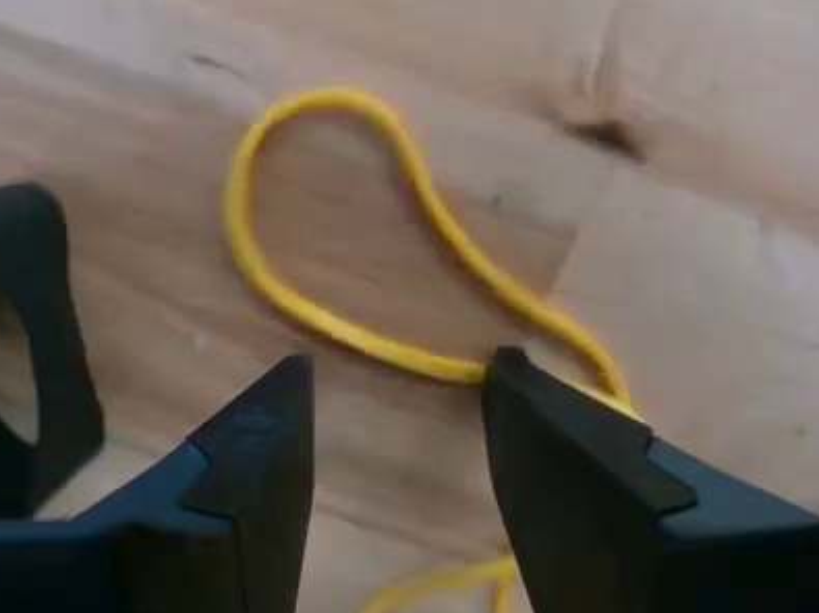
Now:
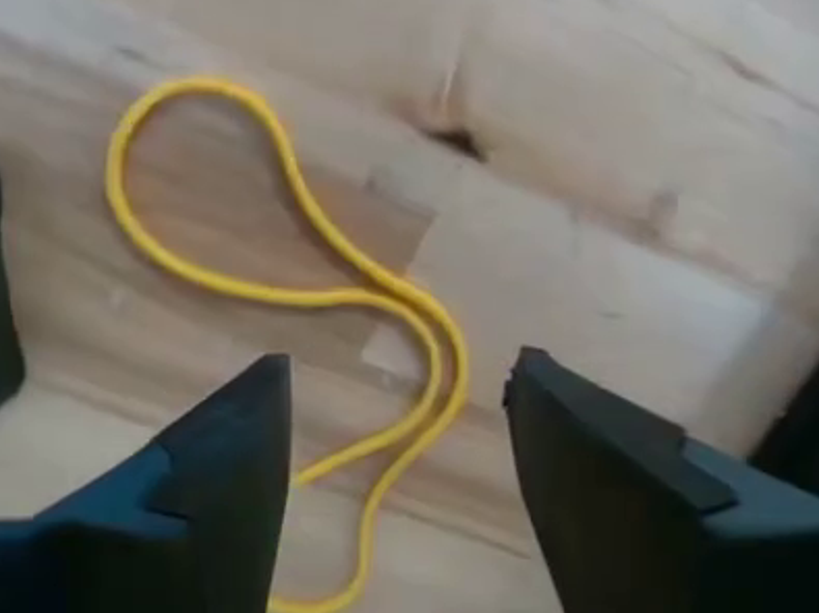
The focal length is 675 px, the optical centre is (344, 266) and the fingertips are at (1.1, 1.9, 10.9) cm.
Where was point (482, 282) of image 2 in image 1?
[643, 310]
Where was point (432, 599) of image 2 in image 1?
out of view
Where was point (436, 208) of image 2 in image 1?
[580, 223]
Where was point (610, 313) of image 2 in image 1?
[812, 343]
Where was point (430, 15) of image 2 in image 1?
out of view
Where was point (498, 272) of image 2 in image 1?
[664, 297]
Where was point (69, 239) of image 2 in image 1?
[141, 276]
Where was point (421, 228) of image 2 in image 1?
[562, 249]
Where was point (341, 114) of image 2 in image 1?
[463, 116]
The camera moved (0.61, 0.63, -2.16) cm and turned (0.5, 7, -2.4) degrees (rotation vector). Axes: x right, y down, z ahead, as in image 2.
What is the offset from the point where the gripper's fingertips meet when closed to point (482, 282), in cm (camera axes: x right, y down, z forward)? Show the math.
Match in image 1: (643, 310)
Lens distortion: small
Without the rotation = (643, 310) rotated by (-0.5, -7, 2.4) degrees = (547, 324)
Parallax in x = 547 - 482 = 65 px
Pixels from centre = 547 - 344 = 203 px
Depth = (focal length × move right - pixels from centre × move ahead) / parallax = (675 × 0.61 - 203 × (-2.16)) / 65 = (411.75 - (-438.48)) / 65 = 850.23 / 65 = 13.1 cm
Right of the camera = (x - centre x) × depth / focal length = (482 - 344) × 13.1 / 675 = 2.7 cm
Down from the camera = (y - centre y) × depth / focal length = (282 - 266) × 13.1 / 675 = 0.3 cm
Offset = (right, down, depth) - fingertips = (2.7, 0.3, 13.1) - (1.1, 1.9, 10.9) = (1.6, -1.6, 2.2) cm
Between the fingers? no
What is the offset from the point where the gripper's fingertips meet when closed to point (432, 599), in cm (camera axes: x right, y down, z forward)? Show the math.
Match in image 1: out of view, so can't triangulate
Depth by eye ≈ 15.6 cm
Right of the camera = (x - centre x) × depth / focal length = (432 - 344) × 15.6 / 675 = 2.0 cm
Down from the camera = (y - centre y) × depth / focal length = (599 - 266) × 15.6 / 675 = 7.7 cm
Offset = (right, down, depth) - fingertips = (2.0, 7.7, 15.6) - (1.1, 1.9, 10.9) = (0.9, 5.8, 4.7) cm
Between the fingers? no
